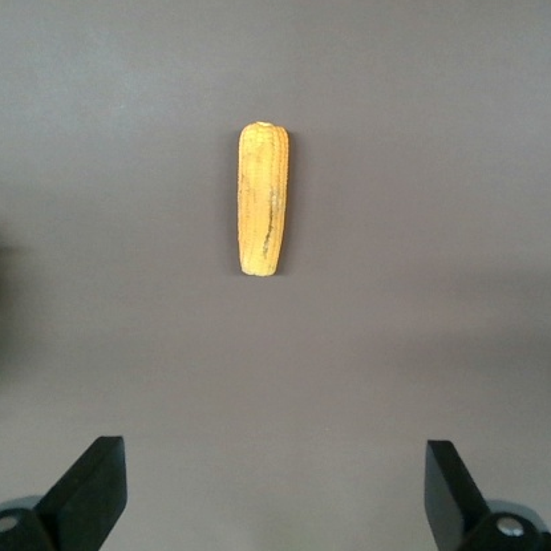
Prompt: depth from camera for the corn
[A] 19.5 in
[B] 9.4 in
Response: A

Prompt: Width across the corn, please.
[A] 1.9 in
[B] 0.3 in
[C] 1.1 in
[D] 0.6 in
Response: A

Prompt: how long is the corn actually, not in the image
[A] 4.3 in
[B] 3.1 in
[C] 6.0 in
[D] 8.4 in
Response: C

